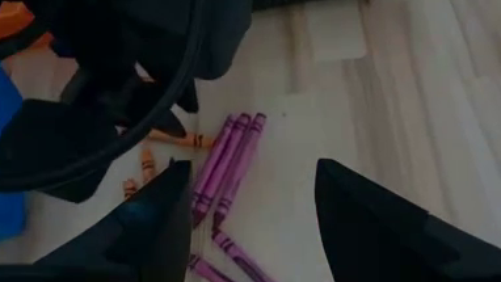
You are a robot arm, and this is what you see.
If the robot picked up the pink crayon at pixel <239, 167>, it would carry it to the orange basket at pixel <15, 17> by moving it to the left in the frame.
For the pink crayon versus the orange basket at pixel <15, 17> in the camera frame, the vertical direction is down.
